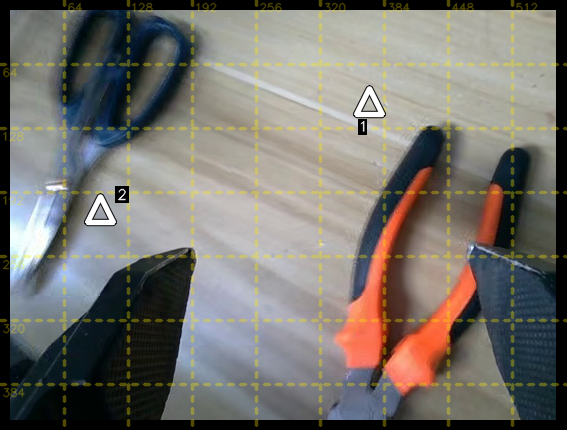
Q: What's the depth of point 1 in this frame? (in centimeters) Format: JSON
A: {"result_cm": 18.9}
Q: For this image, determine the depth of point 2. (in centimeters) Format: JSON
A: {"result_cm": 22.4}
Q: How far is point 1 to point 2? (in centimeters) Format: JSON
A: {"result_cm": 15.3}
